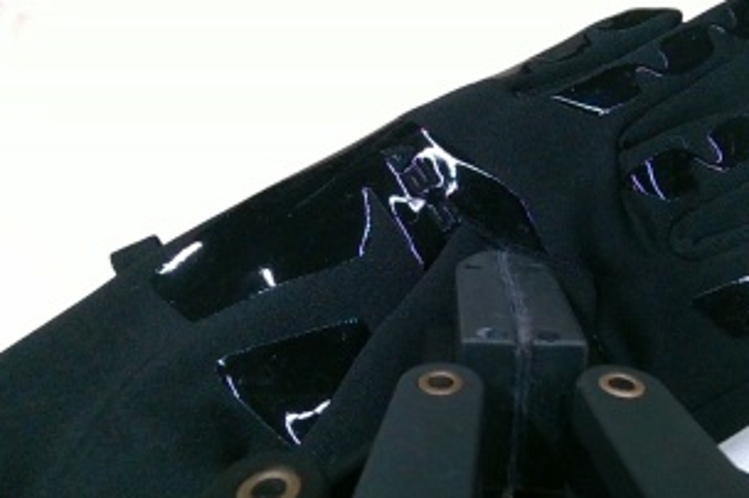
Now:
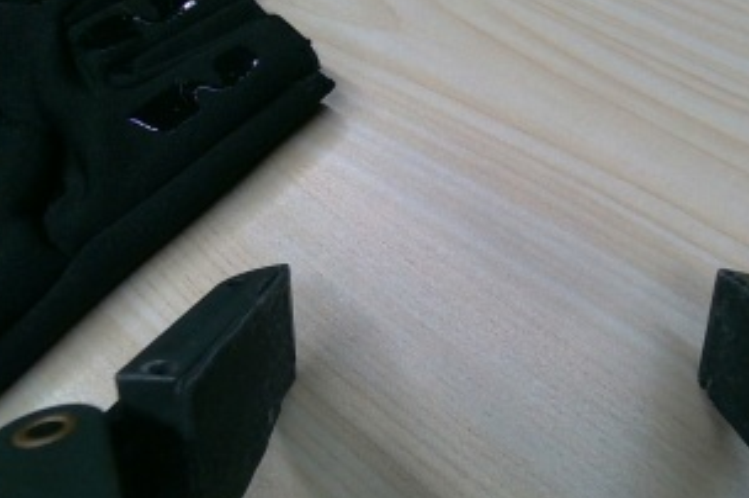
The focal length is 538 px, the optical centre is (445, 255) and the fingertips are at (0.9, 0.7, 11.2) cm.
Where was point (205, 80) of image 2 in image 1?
out of view
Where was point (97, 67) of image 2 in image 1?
[658, 222]
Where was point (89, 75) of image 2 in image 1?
[643, 224]
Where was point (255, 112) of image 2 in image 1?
out of view
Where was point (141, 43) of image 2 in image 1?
[701, 195]
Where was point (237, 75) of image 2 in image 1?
out of view
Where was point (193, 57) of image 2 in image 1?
out of view
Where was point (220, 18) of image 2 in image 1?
out of view
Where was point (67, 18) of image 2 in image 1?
[622, 138]
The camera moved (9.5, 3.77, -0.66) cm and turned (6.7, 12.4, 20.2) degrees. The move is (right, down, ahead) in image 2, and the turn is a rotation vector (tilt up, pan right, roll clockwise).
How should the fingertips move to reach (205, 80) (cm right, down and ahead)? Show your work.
Match in image 1: out of view, so can't triangulate
Estimated depth ≈ 11.8 cm
Right of the camera = (x - centre x) × depth / focal length = (205 - 445) × 11.8 / 538 = -5.3 cm
Down from the camera = (y - centre y) × depth / focal length = (80 - 255) × 11.8 / 538 = -3.8 cm
Offset = (right, down, depth) - fingertips = (-5.3, -3.8, 11.8) - (0.9, 0.7, 11.2) = (-6.2, -4.5, 0.6) cm
If I closed now, would that point be between the fingertips? no
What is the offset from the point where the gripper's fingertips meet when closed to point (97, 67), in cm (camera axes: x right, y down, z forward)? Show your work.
Match in image 1: (658, 222)
Lens distortion: small
Without the rotation = (658, 222) rotated by (-6.7, -12.4, -20.2) degrees = (521, 237)
Shift in x = 521 - 97 = 424 px
Pixels from centre = 521 - 445 = 76 px
Depth = (focal length × move right - pixels from centre × move ahead) / shift = (538 × 9.5 - 76 × (-0.66)) / 424 = (5111 - (-50.16)) / 424 = 5161.16 / 424 = 12.2 cm
Right of the camera = (x - centre x) × depth / focal length = (97 - 445) × 12.2 / 538 = -7.9 cm
Down from the camera = (y - centre y) × depth / focal length = (67 - 255) × 12.2 / 538 = -4.3 cm
Offset = (right, down, depth) - fingertips = (-7.9, -4.3, 12.2) - (0.9, 0.7, 11.2) = (-8.8, -5.0, 1.0) cm
If I closed now, would that point be between the fingertips? no
